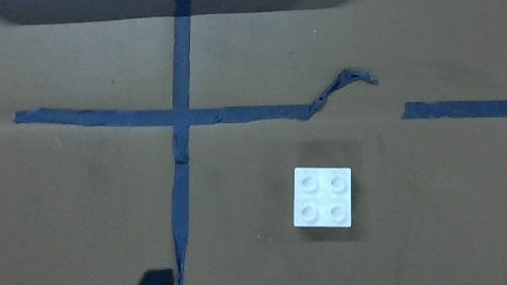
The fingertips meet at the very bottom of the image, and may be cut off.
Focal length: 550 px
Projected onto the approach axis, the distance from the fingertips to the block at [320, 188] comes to 141 millimeters.
